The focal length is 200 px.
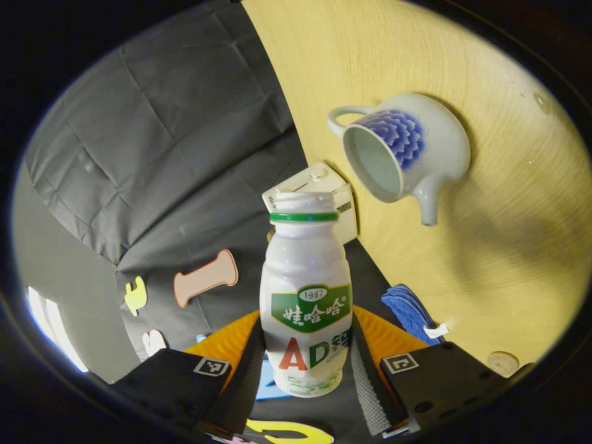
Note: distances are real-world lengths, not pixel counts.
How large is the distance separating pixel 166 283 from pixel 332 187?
83.3 centimetres

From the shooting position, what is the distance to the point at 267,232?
2.280 ft

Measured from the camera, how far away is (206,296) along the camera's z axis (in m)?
0.628

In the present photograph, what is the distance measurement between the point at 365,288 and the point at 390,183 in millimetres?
463

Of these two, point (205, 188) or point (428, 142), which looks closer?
point (428, 142)

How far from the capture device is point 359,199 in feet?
1.381

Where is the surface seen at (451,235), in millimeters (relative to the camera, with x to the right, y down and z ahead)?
(192, 18, 189)

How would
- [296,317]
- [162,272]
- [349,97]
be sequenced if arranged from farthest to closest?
[162,272] > [349,97] > [296,317]

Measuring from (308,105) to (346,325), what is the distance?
1.365 feet

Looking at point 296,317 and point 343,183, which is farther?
point 343,183

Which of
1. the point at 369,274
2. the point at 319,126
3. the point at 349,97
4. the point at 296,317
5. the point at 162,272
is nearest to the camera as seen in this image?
the point at 296,317

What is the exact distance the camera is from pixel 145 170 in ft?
1.981

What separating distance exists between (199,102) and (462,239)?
835 millimetres

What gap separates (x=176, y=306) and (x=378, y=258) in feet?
2.606

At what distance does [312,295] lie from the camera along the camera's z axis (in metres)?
0.093

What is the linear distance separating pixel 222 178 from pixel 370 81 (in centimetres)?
72.1

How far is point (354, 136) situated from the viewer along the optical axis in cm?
15.2

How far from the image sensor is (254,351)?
0.263 ft

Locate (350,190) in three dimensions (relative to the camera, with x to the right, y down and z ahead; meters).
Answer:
(0.117, -0.077, 0.409)

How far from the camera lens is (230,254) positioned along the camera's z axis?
68.8cm

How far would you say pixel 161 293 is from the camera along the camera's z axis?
694 mm

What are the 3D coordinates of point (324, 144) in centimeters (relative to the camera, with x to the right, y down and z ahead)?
(6.3, -20.0, 41.4)
